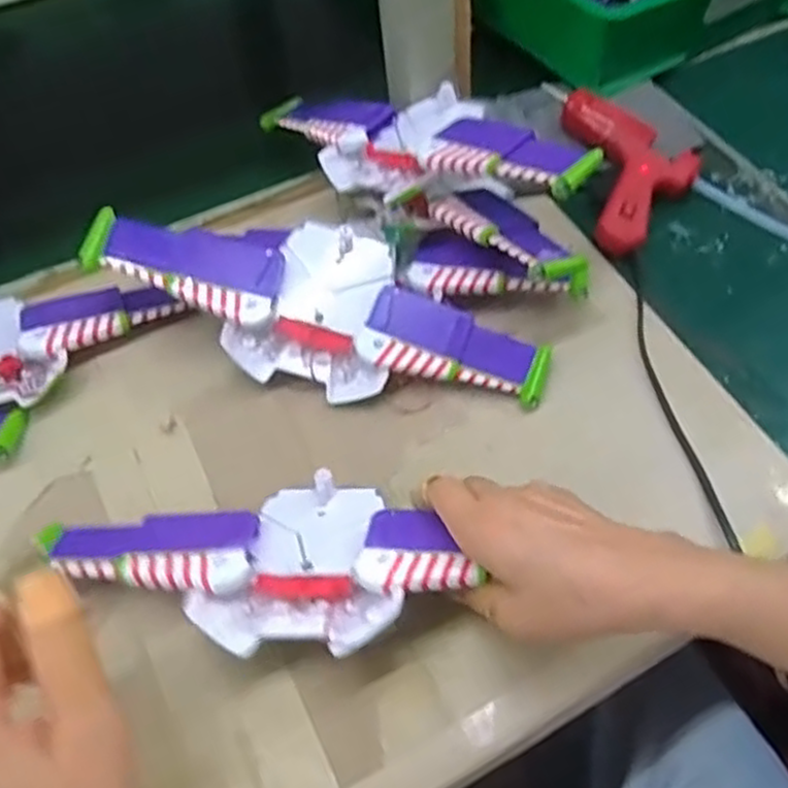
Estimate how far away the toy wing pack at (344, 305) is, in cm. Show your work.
Edges: (99, 210), (550, 362)
Actual size ~ 30.8 cm
Size in the image = sqrt((550 - 99)**2 + (362 - 210)**2) = 476 px
Focal length ~ 770 px
Distance from the camera = focal length * actual size / size in the image = 770 * 30.8 / 476 = 49.8 cm
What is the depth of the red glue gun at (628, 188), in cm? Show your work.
Edges: (577, 89), (632, 252)
Actual size ~ 13.3 cm
Size in the image = sqrt((632 - 577)**2 + (252 - 89)**2) = 172 px
Distance from the camera = focal length * actual size / size in the image = 770 * 13.3 / 172 = 59.5 cm
